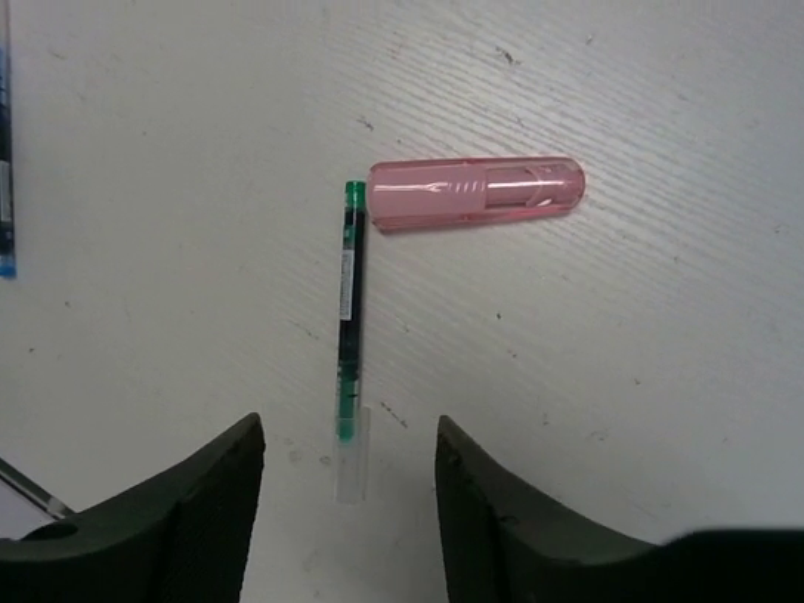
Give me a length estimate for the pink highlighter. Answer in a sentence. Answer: From one end to the other, the pink highlighter is roughly 85mm.
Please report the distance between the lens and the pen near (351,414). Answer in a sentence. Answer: The distance between the lens and the pen near (351,414) is 261mm.
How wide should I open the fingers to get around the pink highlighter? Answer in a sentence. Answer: The pink highlighter is roughly 26mm across.
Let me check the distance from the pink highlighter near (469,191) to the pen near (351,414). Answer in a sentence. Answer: From the pink highlighter near (469,191) to the pen near (351,414) it is 108mm.
